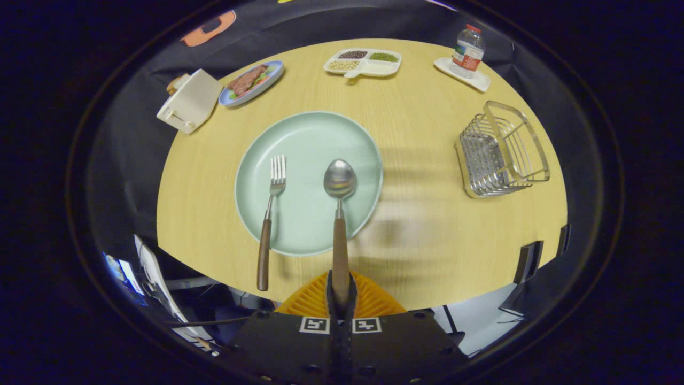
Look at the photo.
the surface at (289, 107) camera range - 26 cm
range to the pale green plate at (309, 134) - 23 cm
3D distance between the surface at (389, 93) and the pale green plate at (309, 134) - 16 cm
